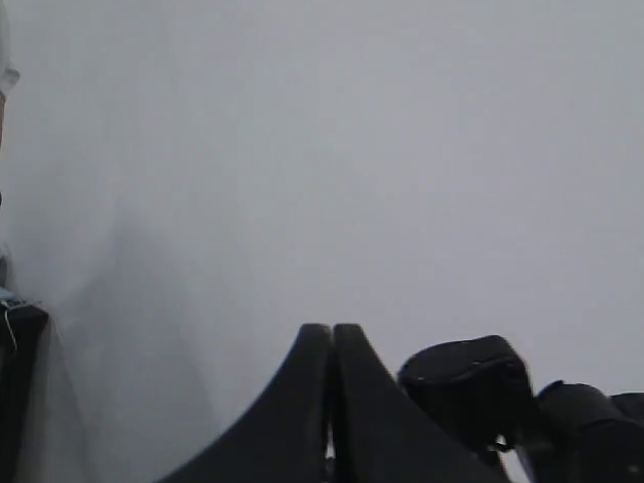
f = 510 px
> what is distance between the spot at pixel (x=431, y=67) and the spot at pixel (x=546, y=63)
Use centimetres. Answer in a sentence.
The direct distance between the spot at pixel (x=431, y=67) and the spot at pixel (x=546, y=63) works out to 10.6 centimetres.
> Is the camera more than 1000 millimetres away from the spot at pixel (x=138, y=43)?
No
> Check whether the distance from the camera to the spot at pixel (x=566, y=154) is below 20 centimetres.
No
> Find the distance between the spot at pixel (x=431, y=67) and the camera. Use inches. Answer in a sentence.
The spot at pixel (x=431, y=67) is at a depth of 19.8 inches.
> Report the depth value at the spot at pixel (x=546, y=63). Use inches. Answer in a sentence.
In camera coordinates, the spot at pixel (x=546, y=63) has a depth of 18.9 inches.
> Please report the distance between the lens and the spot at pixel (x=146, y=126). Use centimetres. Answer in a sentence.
The z-distance from the camera to the spot at pixel (x=146, y=126) is 57.5 centimetres.
